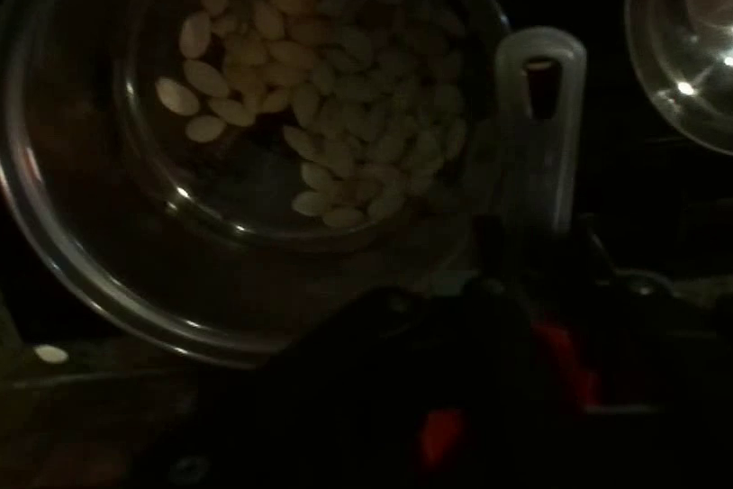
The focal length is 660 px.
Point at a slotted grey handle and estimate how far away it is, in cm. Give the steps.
Pixel: (541, 138)
Edges: (540, 27), (540, 232)
Apparent size = 232 − 27 = 205 px
Real size ≈ 5.1 cm
Depth = focal length × real size ÷ apparent size = 660 × 5.1 ÷ 205 = 16.4 cm
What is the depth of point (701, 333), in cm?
10.5
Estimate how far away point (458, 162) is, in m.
0.31
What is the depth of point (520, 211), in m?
0.17
